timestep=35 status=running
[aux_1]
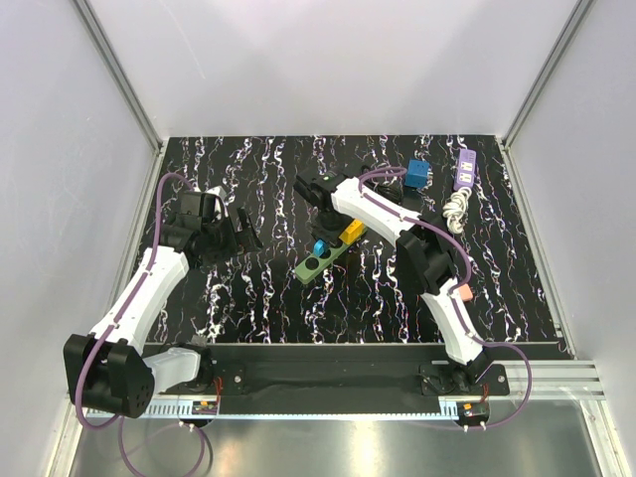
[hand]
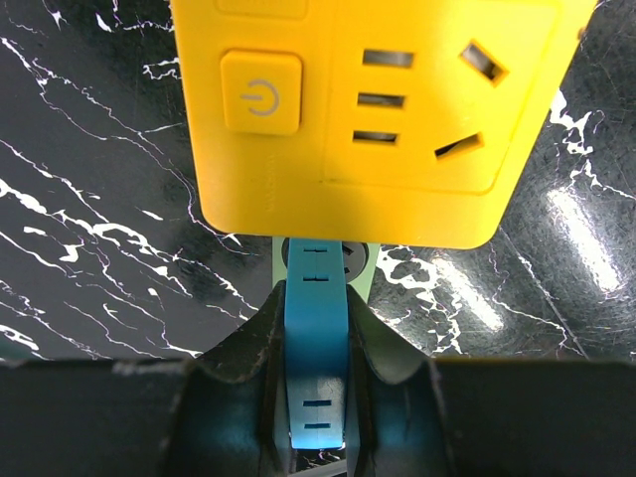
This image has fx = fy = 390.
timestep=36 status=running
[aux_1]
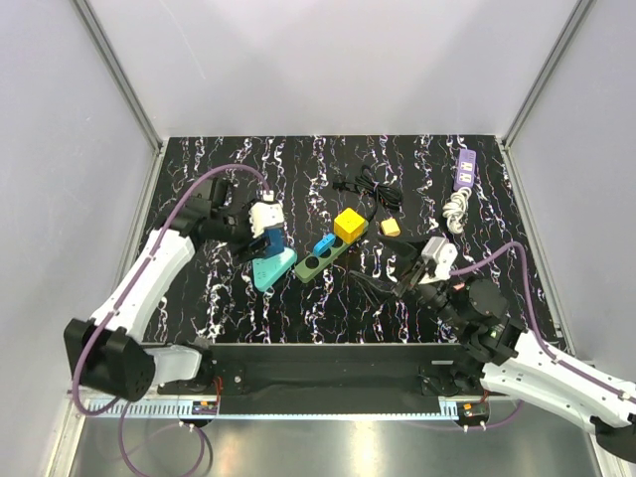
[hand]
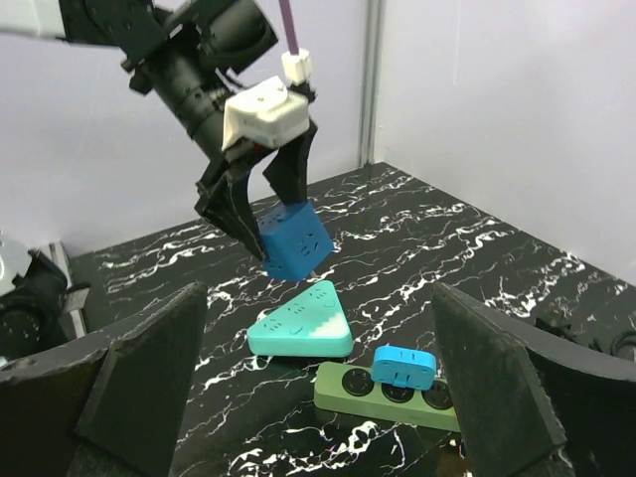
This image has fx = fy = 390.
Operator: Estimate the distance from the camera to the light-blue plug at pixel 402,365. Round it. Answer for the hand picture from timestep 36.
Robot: 0.40 metres from the camera.
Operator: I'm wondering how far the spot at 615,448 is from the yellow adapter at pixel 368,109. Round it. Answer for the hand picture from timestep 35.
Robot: Approximately 0.05 metres.
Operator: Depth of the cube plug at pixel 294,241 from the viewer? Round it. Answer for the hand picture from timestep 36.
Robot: Depth: 0.38 metres.
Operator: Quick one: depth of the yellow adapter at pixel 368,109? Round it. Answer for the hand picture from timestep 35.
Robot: Around 0.06 metres.
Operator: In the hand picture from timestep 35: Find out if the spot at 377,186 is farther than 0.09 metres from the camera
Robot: no
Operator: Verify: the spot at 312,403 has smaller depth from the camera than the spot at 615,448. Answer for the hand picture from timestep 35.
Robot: no
